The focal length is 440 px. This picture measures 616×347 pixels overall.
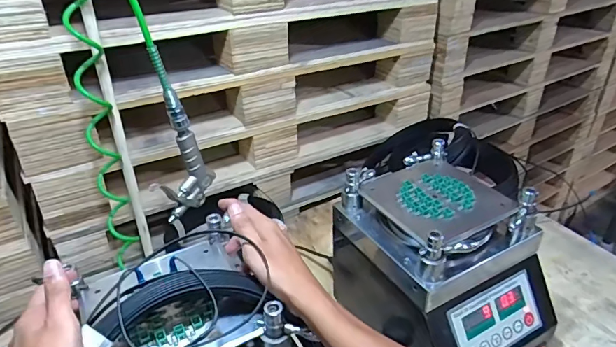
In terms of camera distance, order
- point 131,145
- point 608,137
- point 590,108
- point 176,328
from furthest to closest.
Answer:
point 608,137, point 590,108, point 131,145, point 176,328

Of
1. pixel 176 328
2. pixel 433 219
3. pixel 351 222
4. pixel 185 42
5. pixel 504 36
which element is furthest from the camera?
pixel 504 36

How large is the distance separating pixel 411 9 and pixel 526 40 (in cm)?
56.0

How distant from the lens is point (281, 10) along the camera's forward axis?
93.7cm

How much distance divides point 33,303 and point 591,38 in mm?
1899

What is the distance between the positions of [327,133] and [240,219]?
0.810 m

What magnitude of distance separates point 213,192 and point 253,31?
14.82 inches

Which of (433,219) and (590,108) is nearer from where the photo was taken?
(433,219)

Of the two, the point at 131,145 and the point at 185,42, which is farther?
the point at 185,42

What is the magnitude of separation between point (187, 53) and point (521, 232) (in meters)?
0.836

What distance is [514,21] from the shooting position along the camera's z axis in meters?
1.329

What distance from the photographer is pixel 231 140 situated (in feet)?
3.419

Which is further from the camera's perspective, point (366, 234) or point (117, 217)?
point (117, 217)

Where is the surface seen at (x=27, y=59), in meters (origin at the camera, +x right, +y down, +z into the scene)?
(-0.475, -0.194, 0.739)

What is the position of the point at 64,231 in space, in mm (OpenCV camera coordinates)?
(-497, 118, 892)

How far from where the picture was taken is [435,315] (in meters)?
0.554

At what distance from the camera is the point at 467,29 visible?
1.204m

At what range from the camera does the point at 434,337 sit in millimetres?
564

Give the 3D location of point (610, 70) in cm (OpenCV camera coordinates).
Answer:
(120.6, -41.2, 174.1)

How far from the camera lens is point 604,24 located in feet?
5.252

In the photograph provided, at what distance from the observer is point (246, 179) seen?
105.8 centimetres

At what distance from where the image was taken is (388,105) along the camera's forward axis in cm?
128.8

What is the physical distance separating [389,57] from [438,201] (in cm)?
65.3
